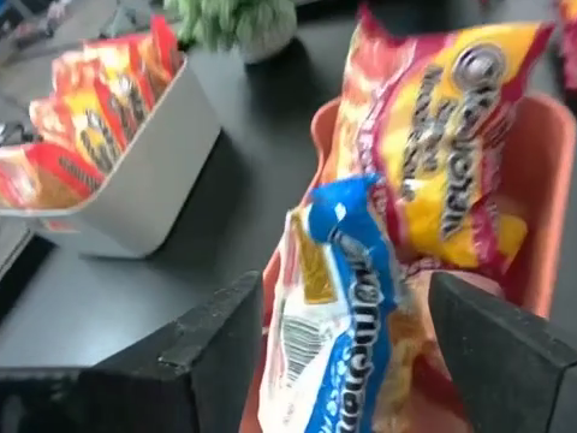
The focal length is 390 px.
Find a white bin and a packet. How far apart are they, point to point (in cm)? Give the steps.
White bin: pixel (118, 226), depth ≈ 31.3 cm
Packet: pixel (345, 343), depth ≈ 11.3 cm
Offset in the image plane ≈ 16.9 cm
Depth offset = 31.3 − 11.3 = 20.0 cm
Distance = √(offset in the image plane² + depth offset²) = √(16.9² + 20.0²) = 26.2 cm
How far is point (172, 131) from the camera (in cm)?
35.3
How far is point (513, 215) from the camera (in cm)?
22.4
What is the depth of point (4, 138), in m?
2.68
